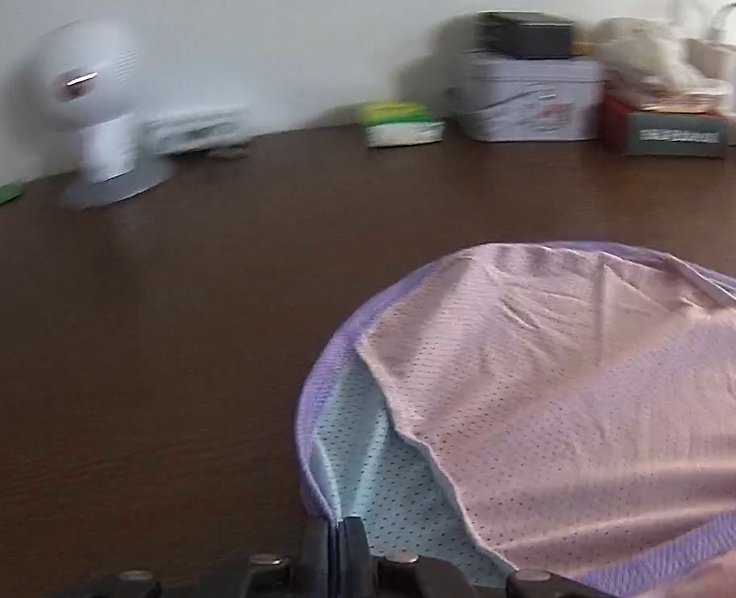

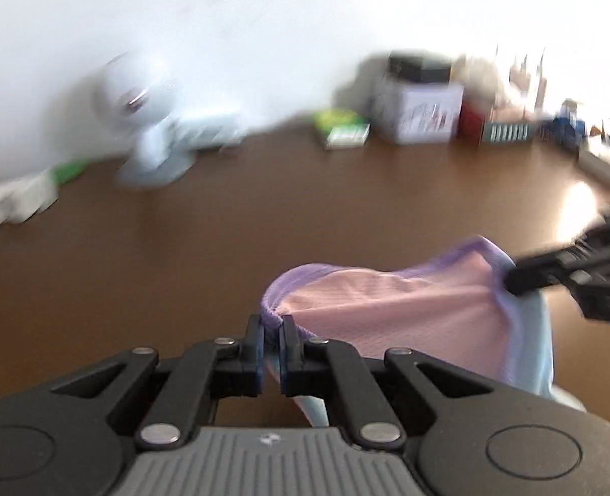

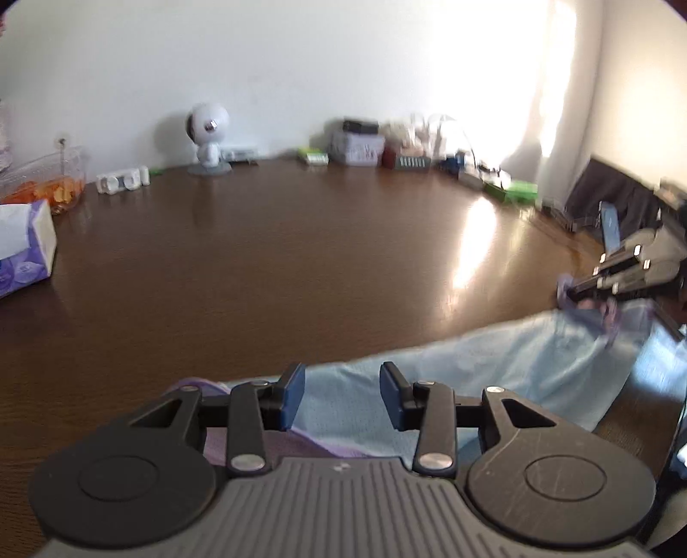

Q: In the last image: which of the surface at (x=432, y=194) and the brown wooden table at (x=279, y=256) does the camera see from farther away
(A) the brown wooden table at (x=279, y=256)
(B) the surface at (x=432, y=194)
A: (B) the surface at (x=432, y=194)
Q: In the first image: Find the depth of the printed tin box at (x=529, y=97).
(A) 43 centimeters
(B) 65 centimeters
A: (A) 43 centimeters
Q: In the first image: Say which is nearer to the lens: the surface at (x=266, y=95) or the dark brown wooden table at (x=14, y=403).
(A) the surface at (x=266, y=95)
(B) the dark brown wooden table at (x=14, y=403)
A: (B) the dark brown wooden table at (x=14, y=403)
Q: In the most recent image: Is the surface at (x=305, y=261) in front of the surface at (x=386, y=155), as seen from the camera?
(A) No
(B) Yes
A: (B) Yes
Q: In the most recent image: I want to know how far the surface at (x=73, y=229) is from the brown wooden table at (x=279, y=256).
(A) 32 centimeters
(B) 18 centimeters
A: (A) 32 centimeters
